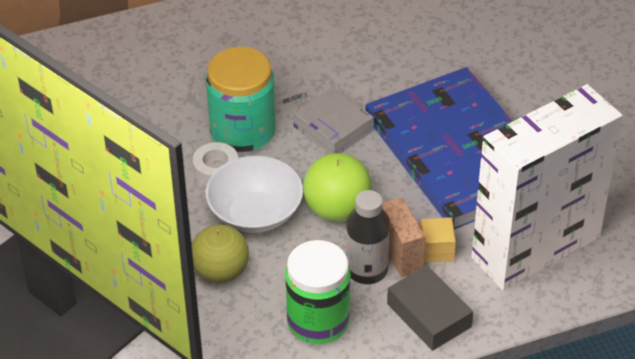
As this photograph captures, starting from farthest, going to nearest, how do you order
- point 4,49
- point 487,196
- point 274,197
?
point 274,197 → point 487,196 → point 4,49

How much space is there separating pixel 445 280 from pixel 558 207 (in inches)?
6.44

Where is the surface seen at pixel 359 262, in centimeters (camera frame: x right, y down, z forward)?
(4.9, 9.6, 185.1)

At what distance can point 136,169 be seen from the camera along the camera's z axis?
146.6cm

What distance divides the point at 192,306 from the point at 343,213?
390 millimetres

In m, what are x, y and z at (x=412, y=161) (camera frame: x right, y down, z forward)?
(0.118, -0.023, 1.983)

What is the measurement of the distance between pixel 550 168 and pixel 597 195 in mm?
127

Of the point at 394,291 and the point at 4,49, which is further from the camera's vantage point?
the point at 394,291

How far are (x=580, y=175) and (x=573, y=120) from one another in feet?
0.238

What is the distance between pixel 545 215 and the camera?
1814mm

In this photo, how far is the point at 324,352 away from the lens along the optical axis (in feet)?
5.942

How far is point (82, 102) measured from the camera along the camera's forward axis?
1462 millimetres

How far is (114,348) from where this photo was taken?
1.804 meters

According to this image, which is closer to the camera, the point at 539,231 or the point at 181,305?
the point at 181,305

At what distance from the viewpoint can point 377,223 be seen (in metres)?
1.813

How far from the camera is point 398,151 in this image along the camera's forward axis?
6.576ft

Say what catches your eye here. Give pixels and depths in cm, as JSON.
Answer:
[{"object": "jar", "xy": [317, 292], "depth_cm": 174.9}, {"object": "bottle", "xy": [368, 239], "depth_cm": 181.9}]

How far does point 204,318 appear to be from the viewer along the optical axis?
6.057 ft
